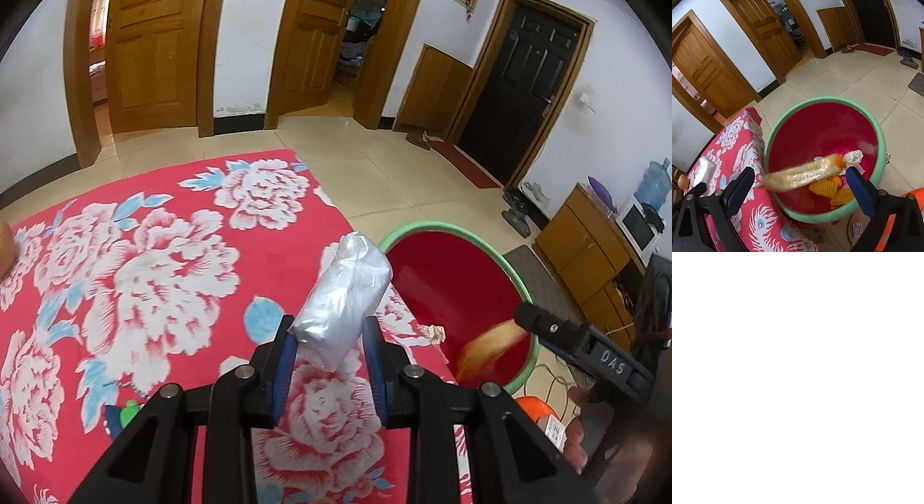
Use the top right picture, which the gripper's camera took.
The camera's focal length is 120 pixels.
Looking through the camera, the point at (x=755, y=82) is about 61.5 inches away.
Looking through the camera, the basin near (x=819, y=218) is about 4.6 inches away.
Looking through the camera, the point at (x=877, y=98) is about 32.2 inches away.
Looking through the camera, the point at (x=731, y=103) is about 72.1 inches away.
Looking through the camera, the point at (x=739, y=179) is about 3.2 inches away.
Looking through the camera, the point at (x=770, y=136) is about 10.8 inches away.
